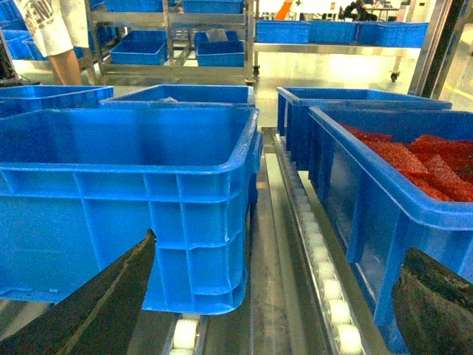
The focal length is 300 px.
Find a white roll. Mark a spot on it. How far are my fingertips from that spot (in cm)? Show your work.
Where the fingertips would meet: pixel (268, 250), depth ≈ 10.1 cm
White roll: pixel (347, 334), depth ≈ 29.1 cm
Ahead = object depth - fingertip depth = 29.1 - 10.1 = 19.0 cm
Right of the fingertips ≈ 9.5 cm
Down from the fingertips ≈ 12.7 cm
Total distance = √(ahead² + right² + down²) = √(19.0² + 9.5² + 12.7²) = 24.7 cm
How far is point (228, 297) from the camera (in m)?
0.30
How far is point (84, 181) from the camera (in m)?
0.25
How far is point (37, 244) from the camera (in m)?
0.29
